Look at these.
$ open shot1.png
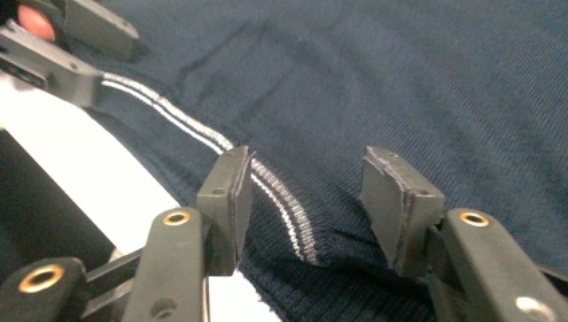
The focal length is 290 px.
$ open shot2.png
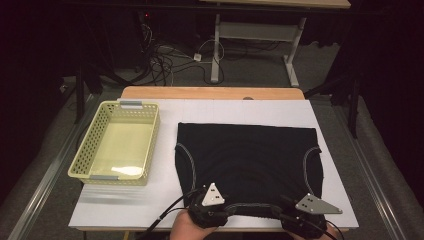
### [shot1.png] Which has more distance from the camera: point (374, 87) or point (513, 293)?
Point (374, 87).

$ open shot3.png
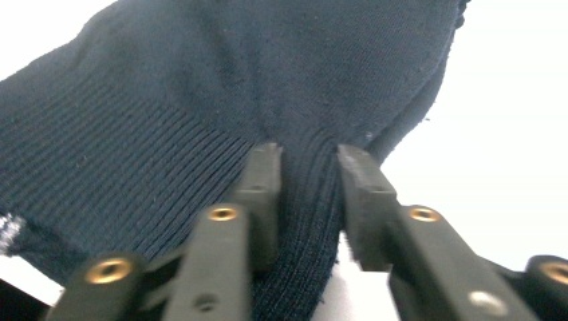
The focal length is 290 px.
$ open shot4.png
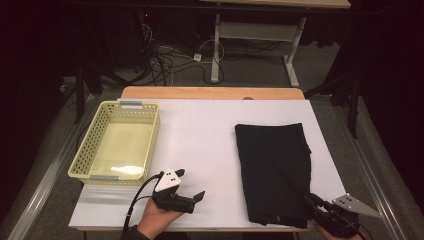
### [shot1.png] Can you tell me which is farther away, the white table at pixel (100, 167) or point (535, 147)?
The white table at pixel (100, 167).

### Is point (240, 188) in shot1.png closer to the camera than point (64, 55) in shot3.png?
Yep.

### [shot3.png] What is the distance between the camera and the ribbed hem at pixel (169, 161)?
4.7 inches.

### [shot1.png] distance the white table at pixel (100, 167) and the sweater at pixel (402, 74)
6.9 inches.

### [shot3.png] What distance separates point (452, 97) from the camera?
6.9 inches.

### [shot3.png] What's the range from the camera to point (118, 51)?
6.3 inches.

